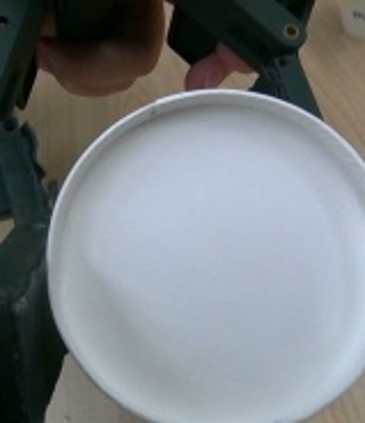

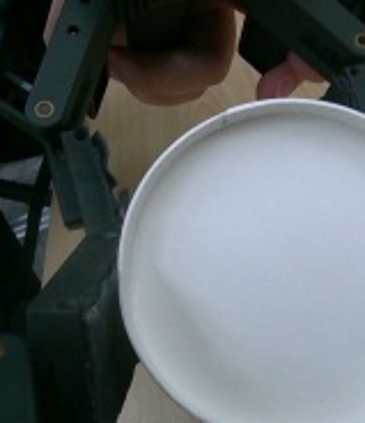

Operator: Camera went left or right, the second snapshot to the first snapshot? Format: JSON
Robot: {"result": "right"}
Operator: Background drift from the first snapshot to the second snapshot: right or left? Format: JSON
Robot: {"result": "right"}
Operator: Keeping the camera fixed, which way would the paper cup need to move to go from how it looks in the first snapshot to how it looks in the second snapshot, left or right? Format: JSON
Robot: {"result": "right"}
